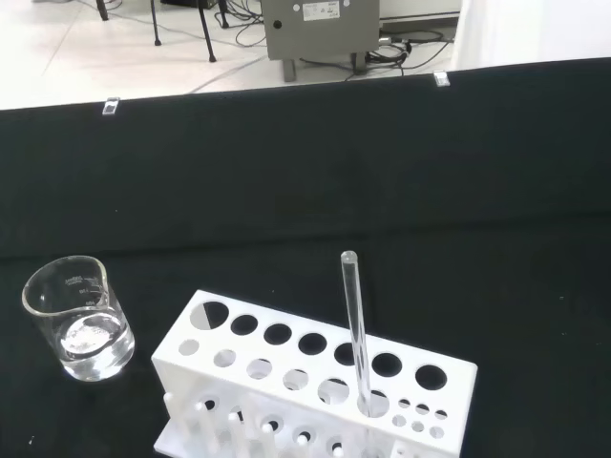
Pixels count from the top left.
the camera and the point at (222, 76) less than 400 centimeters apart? yes
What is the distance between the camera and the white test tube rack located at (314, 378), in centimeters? 41.2
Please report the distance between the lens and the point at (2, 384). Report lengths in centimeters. 53.3
